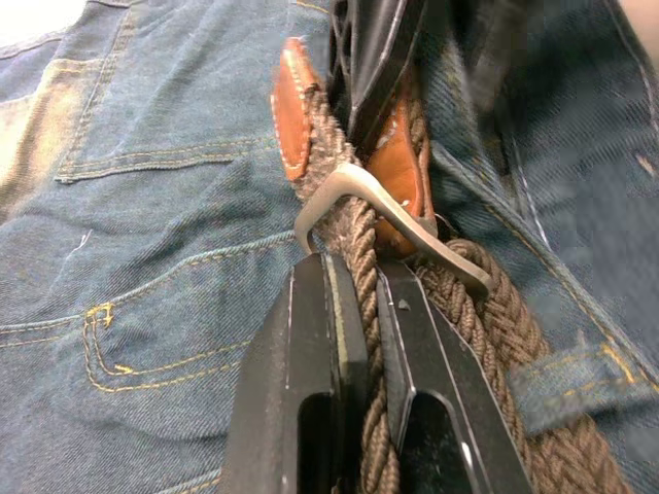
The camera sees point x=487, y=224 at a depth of 107 millimeters.
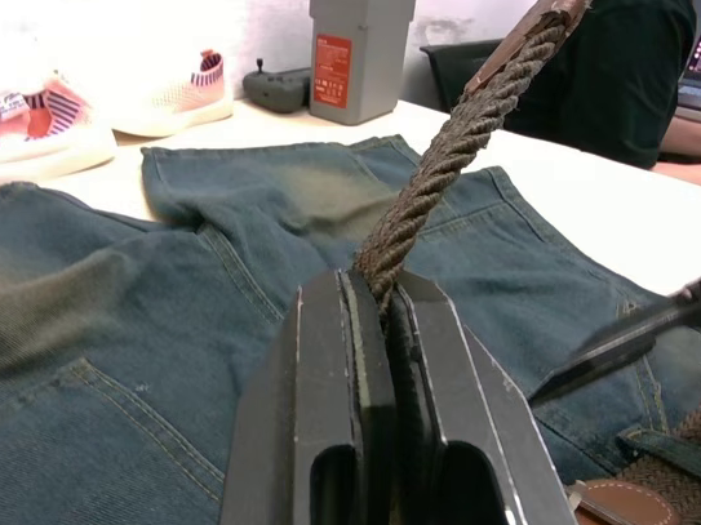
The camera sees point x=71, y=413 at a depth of 251 millimeters.
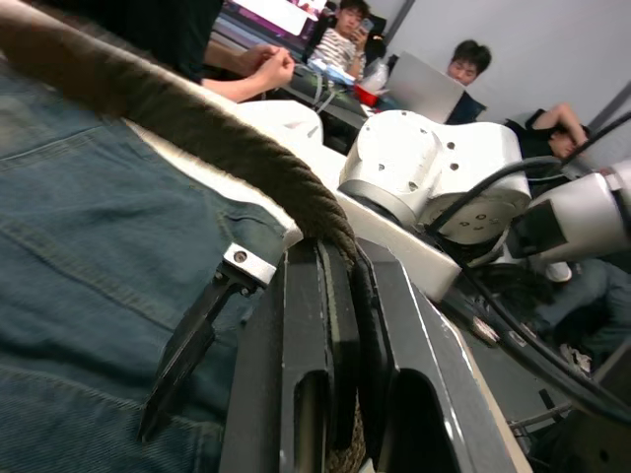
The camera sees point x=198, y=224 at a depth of 331 millimeters.
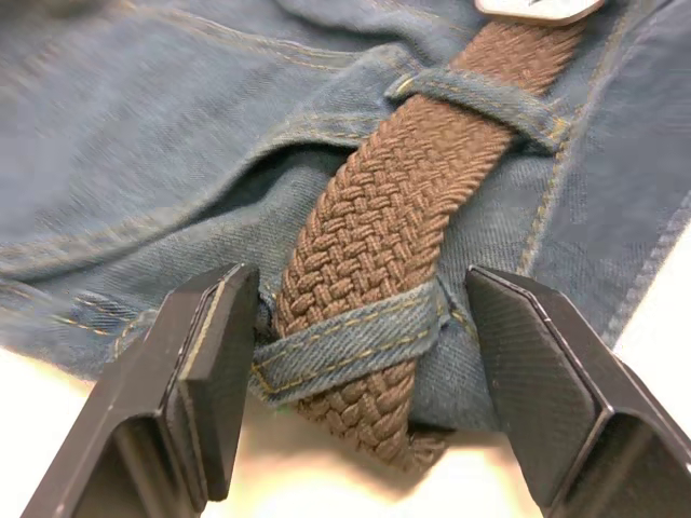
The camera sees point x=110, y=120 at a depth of 141 millimeters.
